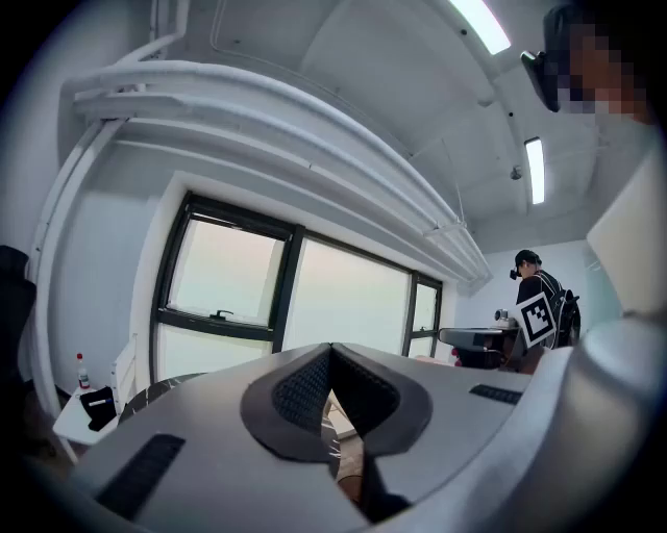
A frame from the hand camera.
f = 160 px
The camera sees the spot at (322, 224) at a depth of 119.4 cm.
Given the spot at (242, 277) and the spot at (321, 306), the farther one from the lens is the spot at (321, 306).
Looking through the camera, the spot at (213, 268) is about 100.6 cm away.
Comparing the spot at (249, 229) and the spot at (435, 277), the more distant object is the spot at (435, 277).
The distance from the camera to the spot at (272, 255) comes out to 122.9 cm.
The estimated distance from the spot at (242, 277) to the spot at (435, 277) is 260.9 cm.
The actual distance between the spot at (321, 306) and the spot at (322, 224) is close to 72.8 cm.
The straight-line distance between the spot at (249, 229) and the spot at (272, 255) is 27.2 cm.
